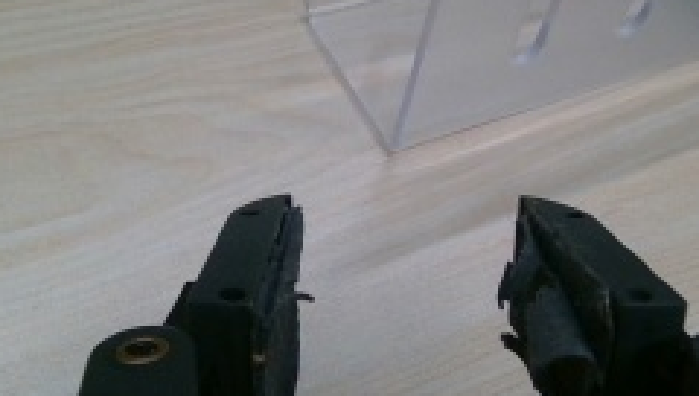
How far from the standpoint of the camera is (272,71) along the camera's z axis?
205 millimetres

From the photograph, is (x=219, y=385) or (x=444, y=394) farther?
(x=444, y=394)

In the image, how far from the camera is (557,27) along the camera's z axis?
0.17 metres

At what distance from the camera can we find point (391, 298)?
164mm

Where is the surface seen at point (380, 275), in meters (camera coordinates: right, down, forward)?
(0.008, 0.021, 0.168)

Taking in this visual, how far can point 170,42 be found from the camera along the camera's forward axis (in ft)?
0.68

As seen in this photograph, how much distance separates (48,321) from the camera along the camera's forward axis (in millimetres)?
150

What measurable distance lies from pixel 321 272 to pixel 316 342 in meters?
0.02

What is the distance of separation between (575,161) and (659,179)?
28 millimetres

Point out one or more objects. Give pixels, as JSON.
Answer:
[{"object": "clear rack", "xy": [613, 1]}]

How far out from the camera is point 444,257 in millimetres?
173

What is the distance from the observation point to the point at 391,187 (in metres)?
0.18

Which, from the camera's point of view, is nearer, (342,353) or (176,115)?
(342,353)

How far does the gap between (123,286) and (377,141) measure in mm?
84

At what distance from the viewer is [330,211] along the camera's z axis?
0.582 feet

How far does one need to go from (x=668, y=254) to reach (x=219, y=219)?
5.07 inches

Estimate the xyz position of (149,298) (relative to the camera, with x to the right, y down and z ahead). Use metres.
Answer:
(-0.050, 0.025, 0.156)

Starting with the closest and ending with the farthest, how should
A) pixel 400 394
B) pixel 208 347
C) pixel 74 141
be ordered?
pixel 208 347, pixel 400 394, pixel 74 141
